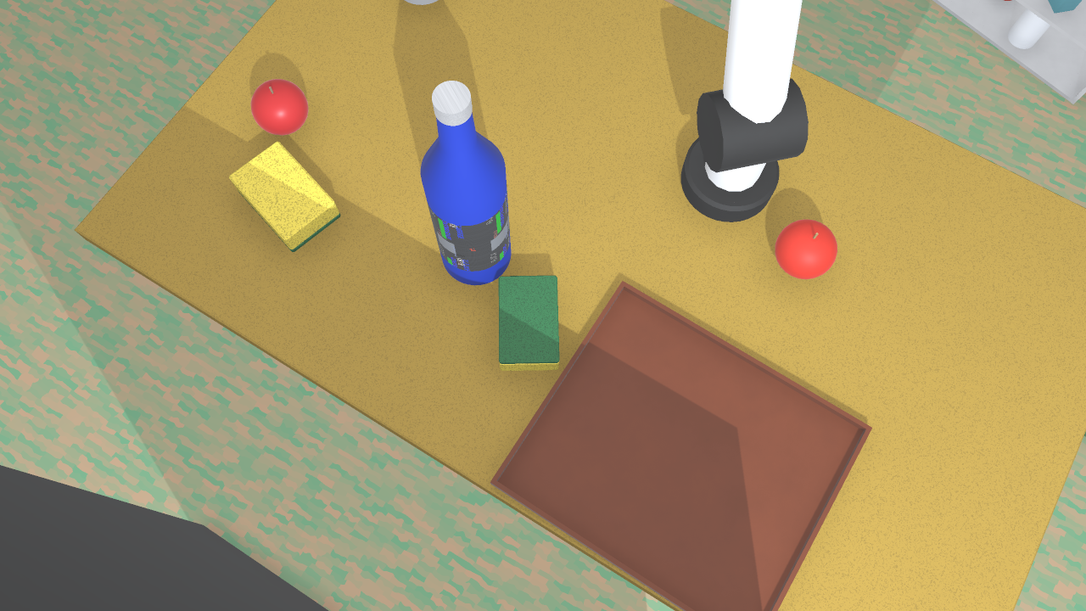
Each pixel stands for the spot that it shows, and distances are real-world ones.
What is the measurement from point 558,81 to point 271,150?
1.108ft

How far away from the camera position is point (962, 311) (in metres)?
0.936

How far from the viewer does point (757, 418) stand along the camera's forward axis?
89.2cm

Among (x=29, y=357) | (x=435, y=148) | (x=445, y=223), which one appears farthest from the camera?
(x=29, y=357)

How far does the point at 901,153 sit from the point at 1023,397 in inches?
11.79

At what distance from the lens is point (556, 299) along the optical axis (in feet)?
2.961

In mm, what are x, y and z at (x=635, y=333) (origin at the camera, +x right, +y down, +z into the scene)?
(98, 29, 922)

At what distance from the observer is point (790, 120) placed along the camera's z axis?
2.752ft

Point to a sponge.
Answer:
(529, 323)

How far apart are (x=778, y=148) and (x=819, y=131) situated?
187mm

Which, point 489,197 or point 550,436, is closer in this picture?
point 489,197

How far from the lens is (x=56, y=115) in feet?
6.712

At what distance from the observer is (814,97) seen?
3.368ft

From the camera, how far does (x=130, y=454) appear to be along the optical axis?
1777mm

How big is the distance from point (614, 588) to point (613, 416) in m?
0.917

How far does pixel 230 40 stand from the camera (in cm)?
212.1

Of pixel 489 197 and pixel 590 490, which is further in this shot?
pixel 590 490

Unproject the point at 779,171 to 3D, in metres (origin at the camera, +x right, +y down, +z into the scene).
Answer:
(0.259, -0.146, 0.957)
